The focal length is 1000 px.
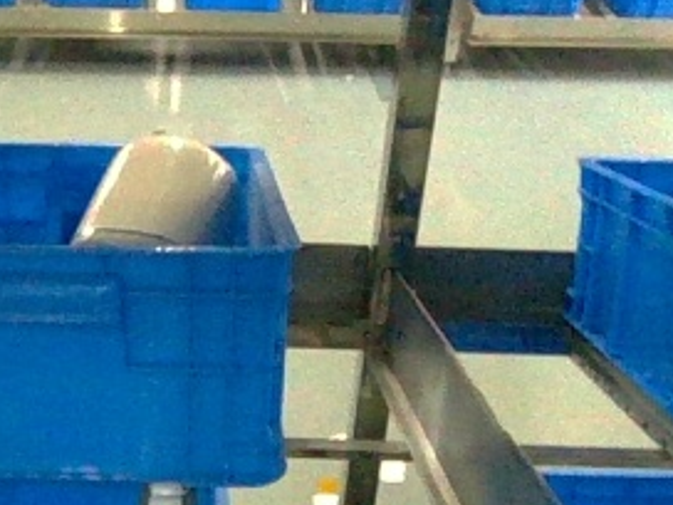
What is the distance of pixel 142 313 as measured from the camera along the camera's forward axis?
1.985 feet

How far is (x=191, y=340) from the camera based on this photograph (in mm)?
616

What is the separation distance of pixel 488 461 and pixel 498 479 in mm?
26

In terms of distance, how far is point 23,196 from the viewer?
97.2cm

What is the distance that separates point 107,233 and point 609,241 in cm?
45.6

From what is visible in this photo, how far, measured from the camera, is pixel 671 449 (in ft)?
2.746

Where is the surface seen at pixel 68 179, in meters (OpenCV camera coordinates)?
(-0.266, -0.072, 0.971)

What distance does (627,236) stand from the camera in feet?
3.038

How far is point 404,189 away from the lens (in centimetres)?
98.4

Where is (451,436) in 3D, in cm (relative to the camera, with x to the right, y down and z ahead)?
(8.2, 13.6, 74.8)

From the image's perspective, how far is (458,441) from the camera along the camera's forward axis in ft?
2.377

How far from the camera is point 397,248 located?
3.315ft

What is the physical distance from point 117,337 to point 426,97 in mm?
451

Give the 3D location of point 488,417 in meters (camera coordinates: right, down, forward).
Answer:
(0.096, 0.108, 0.666)

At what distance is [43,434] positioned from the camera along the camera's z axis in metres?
0.621

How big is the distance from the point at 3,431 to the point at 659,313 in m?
0.534
